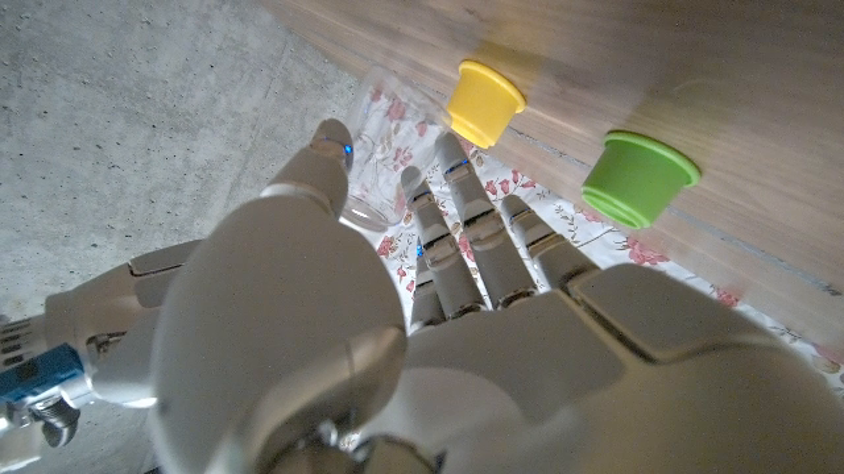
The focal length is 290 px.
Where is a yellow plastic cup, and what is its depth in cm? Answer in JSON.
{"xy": [488, 99], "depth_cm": 19.2}
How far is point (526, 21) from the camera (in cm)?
12.0
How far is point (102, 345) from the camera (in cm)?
16.1
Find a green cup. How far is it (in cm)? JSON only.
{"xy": [642, 171], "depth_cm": 14.7}
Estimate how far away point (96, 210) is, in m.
0.588
